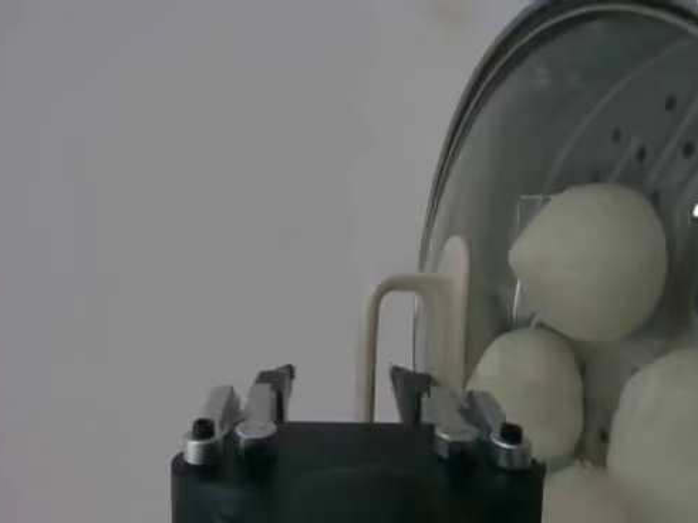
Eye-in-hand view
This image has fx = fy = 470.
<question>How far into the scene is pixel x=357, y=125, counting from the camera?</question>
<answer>54.1cm</answer>
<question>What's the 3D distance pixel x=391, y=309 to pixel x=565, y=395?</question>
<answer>29.2cm</answer>
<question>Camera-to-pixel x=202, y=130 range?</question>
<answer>53.3cm</answer>
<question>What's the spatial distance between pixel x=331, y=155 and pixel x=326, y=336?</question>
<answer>20.8cm</answer>
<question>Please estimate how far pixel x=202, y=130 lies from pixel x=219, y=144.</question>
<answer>2.5cm</answer>
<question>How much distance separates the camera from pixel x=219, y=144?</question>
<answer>53.6cm</answer>
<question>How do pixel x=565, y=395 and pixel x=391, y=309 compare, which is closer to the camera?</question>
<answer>Pixel x=565, y=395</answer>
